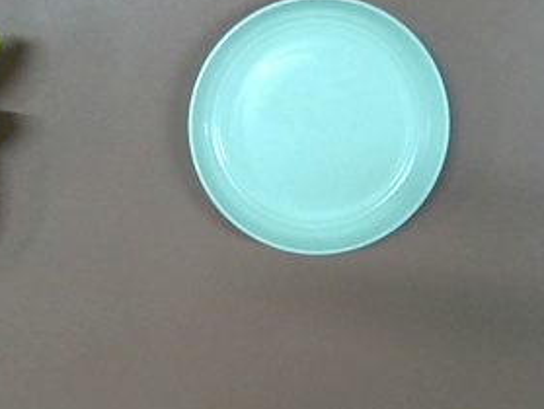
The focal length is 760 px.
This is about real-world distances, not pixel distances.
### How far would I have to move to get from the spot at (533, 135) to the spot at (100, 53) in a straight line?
34.9cm

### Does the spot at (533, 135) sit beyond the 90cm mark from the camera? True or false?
false

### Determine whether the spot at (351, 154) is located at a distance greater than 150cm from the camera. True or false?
false

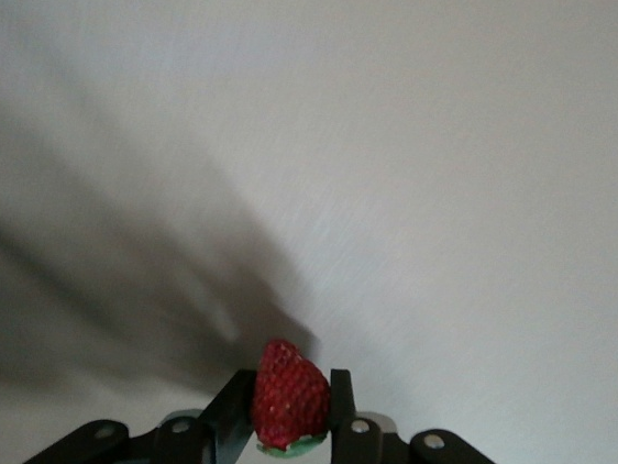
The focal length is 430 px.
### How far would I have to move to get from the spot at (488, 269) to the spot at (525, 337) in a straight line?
4.6cm

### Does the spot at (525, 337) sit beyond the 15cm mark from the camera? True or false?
true

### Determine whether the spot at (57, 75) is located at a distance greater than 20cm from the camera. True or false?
false

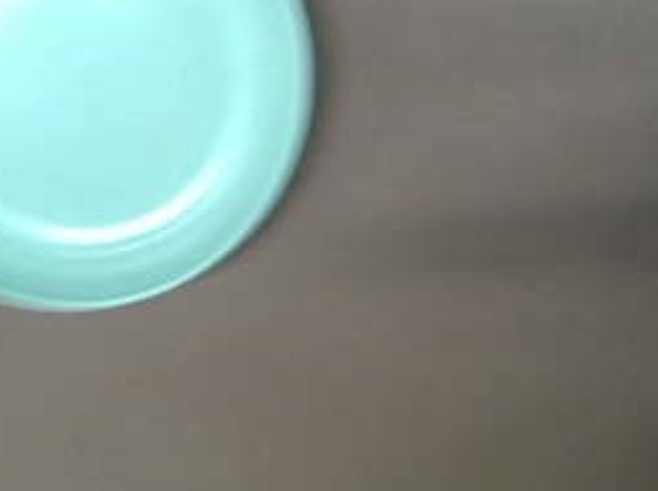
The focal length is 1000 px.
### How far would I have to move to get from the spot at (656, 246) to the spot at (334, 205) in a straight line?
14.5cm

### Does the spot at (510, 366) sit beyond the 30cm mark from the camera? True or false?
true

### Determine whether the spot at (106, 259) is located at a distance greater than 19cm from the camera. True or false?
true

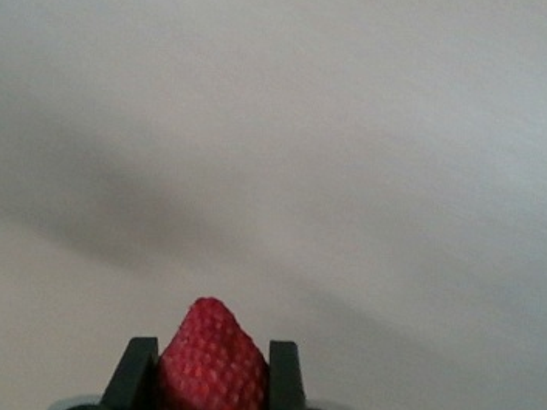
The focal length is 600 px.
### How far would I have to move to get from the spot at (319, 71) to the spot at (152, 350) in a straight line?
11.3cm

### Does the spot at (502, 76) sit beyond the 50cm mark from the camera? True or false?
false

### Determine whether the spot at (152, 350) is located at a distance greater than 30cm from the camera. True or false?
false

